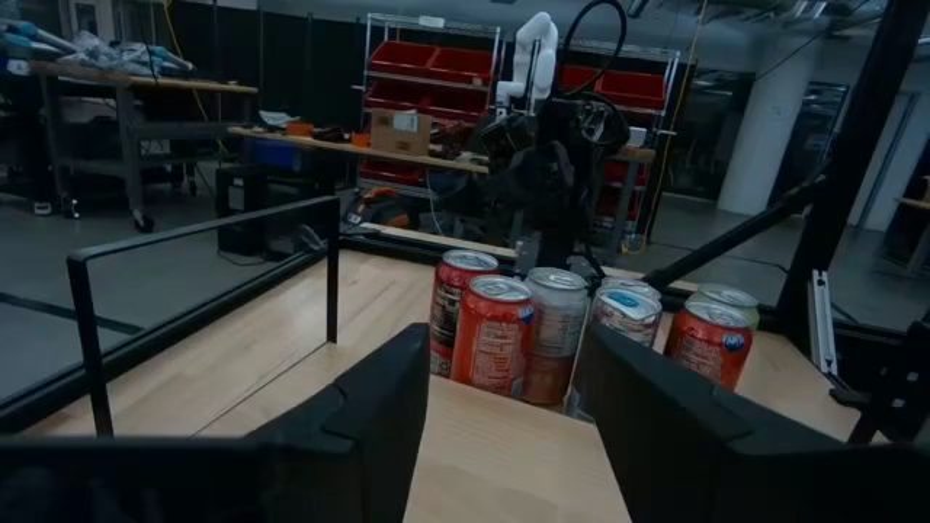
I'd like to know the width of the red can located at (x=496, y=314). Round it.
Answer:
approximately 6 centimeters
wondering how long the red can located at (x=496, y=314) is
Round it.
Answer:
approximately 10 centimeters
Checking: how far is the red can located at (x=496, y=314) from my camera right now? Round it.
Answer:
approximately 38 centimeters
